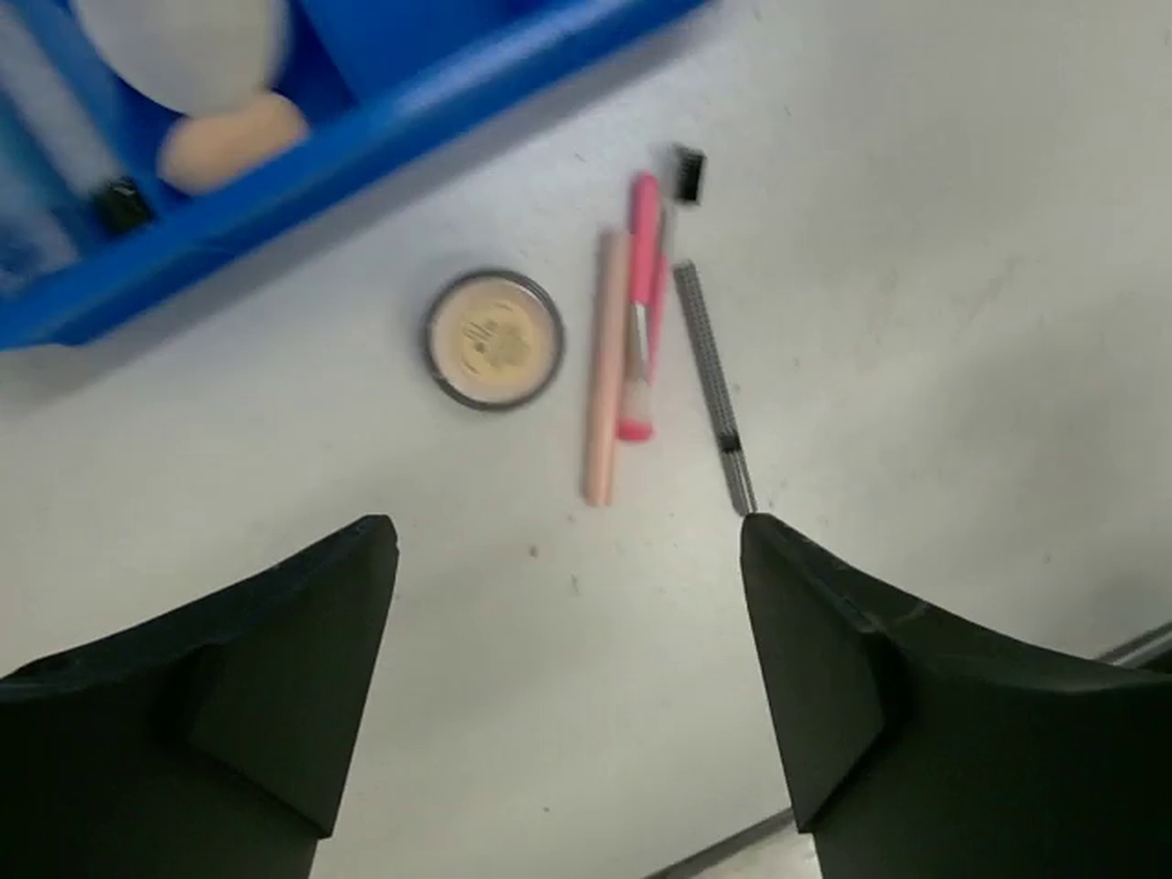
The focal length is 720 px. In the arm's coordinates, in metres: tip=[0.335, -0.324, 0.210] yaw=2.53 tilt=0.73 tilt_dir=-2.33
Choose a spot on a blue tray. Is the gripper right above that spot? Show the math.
Blue tray: pixel (367, 147)
Going straight down, the gripper lands at: (526, 415)
Error right in the image ≈ -0.053 m
Error up in the image ≈ 0.101 m
Image right, in the arm's axes = (cos(yaw), sin(yaw)) = (cos(2.53), sin(2.53)) = (-0.819, 0.574)
Image up, in the arm's axes = (-sin(yaw), cos(yaw)) = (-0.574, -0.819)
Move = error right × image right + error up × image up = -0.053 × (-0.819, 0.574) + 0.101 × (-0.574, -0.819) = (-0.015, -0.113) m
Goal = tip + move = (0.335, -0.324) + (-0.015, -0.113) = (0.320, -0.437) m
Distance to move = √((-0.015)² + (-0.113)²) = 0.114 m
Lined up (within 0.02 m)? 0.114 ≥ 0.02, so no
